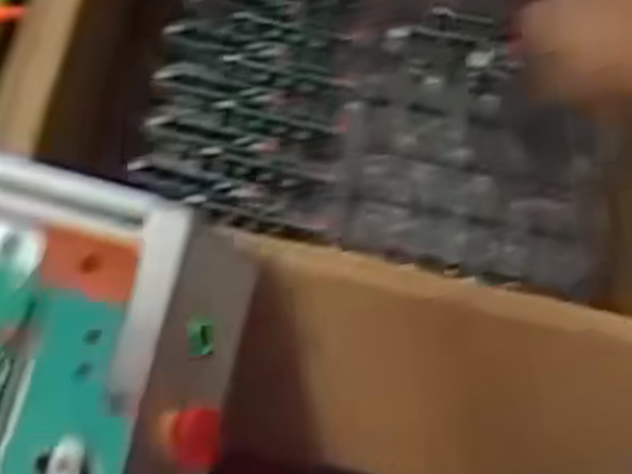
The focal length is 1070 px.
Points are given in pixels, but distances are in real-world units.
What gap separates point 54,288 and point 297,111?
0.446 m

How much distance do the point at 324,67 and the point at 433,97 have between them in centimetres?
9.0

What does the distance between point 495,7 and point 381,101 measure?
140 mm

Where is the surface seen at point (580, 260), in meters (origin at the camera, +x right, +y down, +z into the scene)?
(0.187, 0.017, 0.853)

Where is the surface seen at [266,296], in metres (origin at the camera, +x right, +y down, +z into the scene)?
(-0.028, 0.033, 0.596)

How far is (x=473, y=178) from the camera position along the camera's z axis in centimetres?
87.5

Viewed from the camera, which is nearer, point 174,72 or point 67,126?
point 174,72

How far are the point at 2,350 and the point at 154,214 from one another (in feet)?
0.435

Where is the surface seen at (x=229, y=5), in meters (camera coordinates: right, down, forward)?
(-0.071, -0.189, 0.876)

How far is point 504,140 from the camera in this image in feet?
2.911

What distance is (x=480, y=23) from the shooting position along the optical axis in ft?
2.867

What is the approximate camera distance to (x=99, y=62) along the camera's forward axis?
100.2 cm

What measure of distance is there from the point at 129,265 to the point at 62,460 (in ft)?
0.300

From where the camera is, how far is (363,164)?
0.863 meters

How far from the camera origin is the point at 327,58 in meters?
0.872

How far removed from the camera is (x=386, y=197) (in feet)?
2.826

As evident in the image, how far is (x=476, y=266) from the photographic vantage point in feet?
2.765

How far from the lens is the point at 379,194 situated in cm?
86.3

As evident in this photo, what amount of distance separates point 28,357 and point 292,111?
474 millimetres
